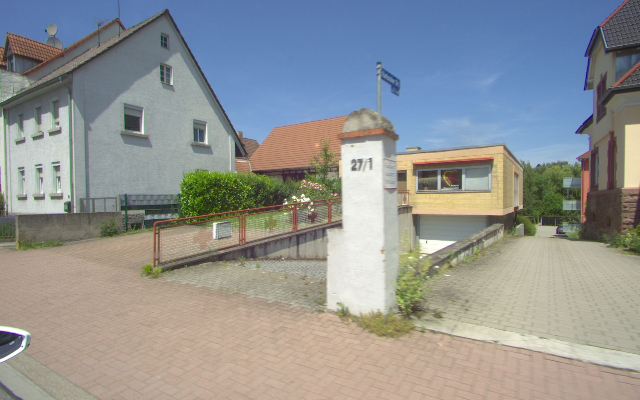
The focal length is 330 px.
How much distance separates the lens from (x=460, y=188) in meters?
20.0

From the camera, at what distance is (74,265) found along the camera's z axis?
24.1 feet

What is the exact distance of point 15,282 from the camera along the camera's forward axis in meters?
6.11

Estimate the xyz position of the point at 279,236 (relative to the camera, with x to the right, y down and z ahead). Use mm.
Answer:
(-1181, 839, 9472)

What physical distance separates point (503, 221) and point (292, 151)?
19537 mm

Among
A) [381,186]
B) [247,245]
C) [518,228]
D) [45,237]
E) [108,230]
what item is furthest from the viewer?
[518,228]

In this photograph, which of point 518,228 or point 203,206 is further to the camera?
point 518,228

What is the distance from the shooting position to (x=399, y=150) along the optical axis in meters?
4.27

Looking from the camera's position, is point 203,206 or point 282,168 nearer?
point 203,206

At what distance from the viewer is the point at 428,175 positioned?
20.7 meters

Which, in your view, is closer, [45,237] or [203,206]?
[45,237]

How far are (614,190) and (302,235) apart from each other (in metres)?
14.3

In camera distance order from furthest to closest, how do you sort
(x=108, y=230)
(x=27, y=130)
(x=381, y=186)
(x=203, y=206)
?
(x=27, y=130) → (x=203, y=206) → (x=108, y=230) → (x=381, y=186)

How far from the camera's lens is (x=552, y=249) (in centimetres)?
1184

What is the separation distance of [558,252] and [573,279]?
5.47 metres

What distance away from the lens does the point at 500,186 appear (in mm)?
15807

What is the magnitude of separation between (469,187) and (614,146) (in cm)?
656

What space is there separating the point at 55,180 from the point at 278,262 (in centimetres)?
1448

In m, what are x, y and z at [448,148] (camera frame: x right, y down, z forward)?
(6.69, -2.89, 17.08)

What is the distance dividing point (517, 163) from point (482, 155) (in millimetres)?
7578

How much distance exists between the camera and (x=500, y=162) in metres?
15.8

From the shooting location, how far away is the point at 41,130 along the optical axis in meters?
17.0

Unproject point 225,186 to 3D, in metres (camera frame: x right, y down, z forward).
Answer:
(-4.34, -0.86, 15.03)
